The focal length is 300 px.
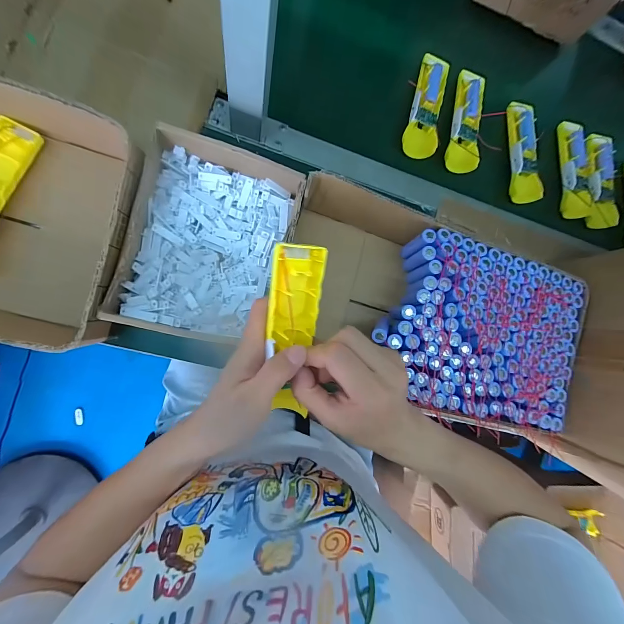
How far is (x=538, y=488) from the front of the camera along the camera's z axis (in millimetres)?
305

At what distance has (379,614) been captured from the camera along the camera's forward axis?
18.1 centimetres

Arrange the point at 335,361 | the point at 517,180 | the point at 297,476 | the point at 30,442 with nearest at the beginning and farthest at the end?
the point at 335,361 → the point at 297,476 → the point at 517,180 → the point at 30,442

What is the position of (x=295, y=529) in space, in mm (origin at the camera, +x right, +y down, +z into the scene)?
(-13, 168, 230)

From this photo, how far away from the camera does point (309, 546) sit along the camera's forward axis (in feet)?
0.719

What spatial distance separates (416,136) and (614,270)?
340 millimetres

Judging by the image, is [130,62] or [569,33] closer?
[130,62]

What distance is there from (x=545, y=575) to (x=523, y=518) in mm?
46

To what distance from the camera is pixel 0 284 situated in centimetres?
35.9

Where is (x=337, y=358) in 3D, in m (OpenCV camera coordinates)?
(0.019, 0.034, 0.220)

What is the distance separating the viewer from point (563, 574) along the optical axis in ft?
0.734

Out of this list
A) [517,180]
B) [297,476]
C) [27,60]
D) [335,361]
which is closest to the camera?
[335,361]

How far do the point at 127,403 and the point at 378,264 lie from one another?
1.087 meters

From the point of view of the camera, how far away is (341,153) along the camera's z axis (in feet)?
1.387

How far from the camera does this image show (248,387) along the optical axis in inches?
8.66

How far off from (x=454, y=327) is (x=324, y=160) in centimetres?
28.7

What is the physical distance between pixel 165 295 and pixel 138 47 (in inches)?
12.64

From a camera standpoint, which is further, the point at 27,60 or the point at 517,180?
the point at 517,180

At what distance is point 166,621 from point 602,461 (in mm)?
467

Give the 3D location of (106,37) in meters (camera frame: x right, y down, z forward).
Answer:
(-0.256, -0.342, 0.371)

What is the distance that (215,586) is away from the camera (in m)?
0.198

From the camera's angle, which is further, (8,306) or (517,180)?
(517,180)

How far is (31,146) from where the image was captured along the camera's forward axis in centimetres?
32.7
